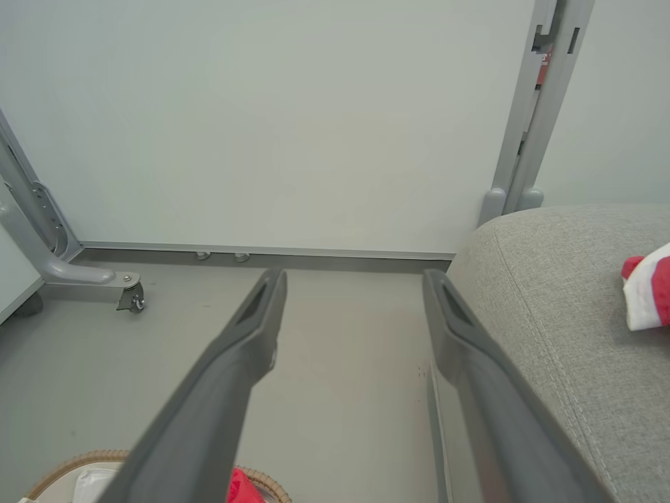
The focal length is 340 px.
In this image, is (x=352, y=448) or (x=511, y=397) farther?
(x=352, y=448)

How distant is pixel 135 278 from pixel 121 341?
0.131 meters

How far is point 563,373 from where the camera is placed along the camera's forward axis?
23.2 centimetres

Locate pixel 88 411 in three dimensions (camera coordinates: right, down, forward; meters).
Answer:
(-0.417, 0.272, 0.574)

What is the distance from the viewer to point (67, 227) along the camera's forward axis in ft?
2.641

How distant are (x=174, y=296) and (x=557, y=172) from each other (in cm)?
83.1

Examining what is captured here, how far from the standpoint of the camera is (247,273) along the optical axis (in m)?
0.839

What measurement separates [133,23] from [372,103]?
40.4 cm

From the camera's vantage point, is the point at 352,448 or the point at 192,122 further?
the point at 192,122

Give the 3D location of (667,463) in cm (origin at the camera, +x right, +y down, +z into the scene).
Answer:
(17.8, 11.4, 17.1)

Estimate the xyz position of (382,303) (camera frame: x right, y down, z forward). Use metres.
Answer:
(0.102, 0.113, 0.739)

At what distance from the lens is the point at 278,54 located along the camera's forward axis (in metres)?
0.546

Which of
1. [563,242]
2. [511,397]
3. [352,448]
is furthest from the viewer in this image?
[352,448]

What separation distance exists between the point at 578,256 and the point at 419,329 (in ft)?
1.356

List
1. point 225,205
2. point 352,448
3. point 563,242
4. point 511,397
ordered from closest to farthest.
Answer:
point 511,397 → point 563,242 → point 352,448 → point 225,205

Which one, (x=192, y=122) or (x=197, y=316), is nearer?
(x=192, y=122)

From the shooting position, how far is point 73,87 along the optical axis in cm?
60.9

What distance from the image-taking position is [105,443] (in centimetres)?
53.2

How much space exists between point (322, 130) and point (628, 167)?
0.555 meters

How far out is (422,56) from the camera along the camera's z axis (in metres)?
0.527

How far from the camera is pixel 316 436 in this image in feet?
1.725

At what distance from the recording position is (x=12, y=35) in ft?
1.838

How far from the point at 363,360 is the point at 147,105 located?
60.8 cm
